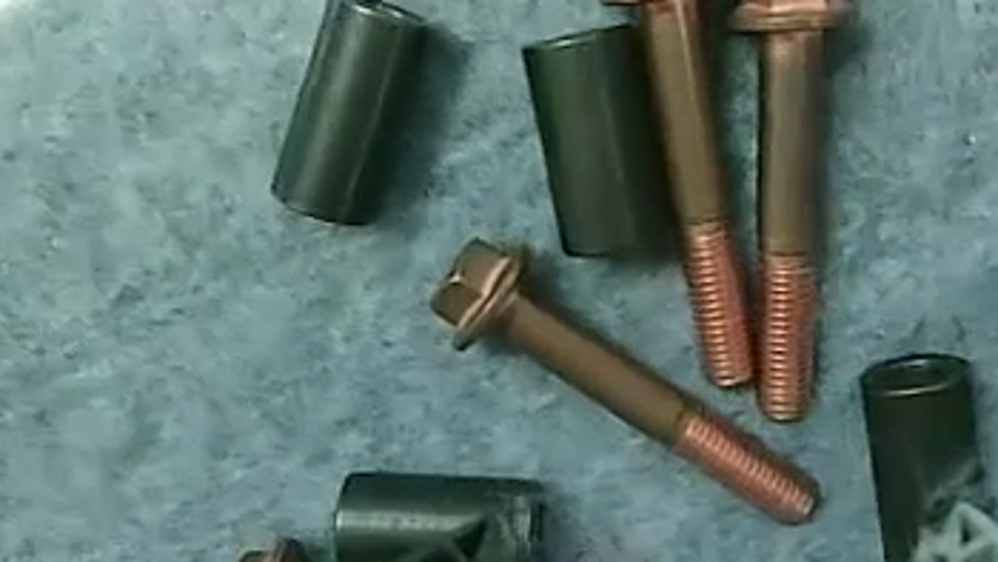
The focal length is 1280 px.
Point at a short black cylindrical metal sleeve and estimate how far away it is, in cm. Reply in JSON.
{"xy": [357, 87], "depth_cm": 20.3}
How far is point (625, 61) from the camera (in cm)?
20.1
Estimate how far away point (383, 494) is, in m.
0.22
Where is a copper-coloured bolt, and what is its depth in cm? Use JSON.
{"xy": [480, 295], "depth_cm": 20.8}
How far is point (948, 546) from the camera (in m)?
0.12
